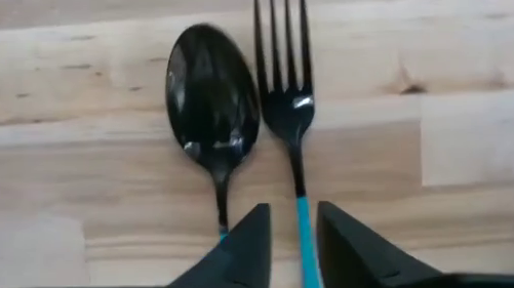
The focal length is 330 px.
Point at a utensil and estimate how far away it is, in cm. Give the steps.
Pixel: (213, 108)
Opposite edges: (178, 141), (258, 116)
Apparent span = sqrt((258 - 178)**2 + (141 - 116)**2) = 84 px
Real span ~ 3.7 cm
Distance from the camera = focal length * real span / apparent span = 330 * 3.7 / 84 = 14.5 cm
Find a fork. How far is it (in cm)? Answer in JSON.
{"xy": [288, 103], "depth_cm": 15.5}
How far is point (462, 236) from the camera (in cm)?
16.1
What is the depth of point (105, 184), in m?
0.162
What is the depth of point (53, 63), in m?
0.160
